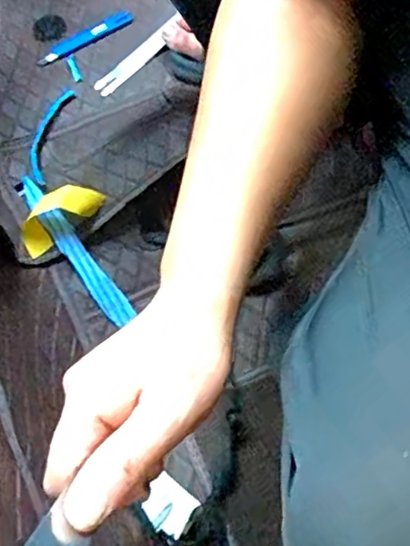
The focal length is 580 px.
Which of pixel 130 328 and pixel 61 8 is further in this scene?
pixel 61 8

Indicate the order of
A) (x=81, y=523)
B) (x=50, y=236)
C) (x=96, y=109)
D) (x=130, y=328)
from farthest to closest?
1. (x=96, y=109)
2. (x=50, y=236)
3. (x=130, y=328)
4. (x=81, y=523)

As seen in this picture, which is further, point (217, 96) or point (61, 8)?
point (61, 8)

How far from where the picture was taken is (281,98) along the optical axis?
1.133ft

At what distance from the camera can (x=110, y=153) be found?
0.629 m

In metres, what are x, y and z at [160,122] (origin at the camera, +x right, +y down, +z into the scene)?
(-0.050, -0.170, 0.632)

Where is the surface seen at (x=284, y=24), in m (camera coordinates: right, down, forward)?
(0.049, -0.151, 0.337)

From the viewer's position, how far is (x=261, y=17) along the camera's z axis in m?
0.343

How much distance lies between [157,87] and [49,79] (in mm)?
138

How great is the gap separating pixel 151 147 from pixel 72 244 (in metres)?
0.136

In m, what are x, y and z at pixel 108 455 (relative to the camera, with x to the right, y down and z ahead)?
(-0.046, 0.084, 0.287)

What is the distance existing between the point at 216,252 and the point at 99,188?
316mm

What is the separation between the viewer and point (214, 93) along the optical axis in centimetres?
36.7

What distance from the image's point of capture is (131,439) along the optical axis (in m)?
0.291

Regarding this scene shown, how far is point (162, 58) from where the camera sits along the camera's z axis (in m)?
0.719

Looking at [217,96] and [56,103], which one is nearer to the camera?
[217,96]

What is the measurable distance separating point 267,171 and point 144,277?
13.05 inches

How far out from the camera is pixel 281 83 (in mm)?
344

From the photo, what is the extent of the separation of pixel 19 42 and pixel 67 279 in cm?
32.9

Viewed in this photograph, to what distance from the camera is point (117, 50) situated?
0.727 m

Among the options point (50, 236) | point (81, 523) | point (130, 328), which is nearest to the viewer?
point (81, 523)

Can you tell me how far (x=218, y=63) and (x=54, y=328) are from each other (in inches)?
13.73

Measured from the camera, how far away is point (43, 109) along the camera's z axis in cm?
67.3
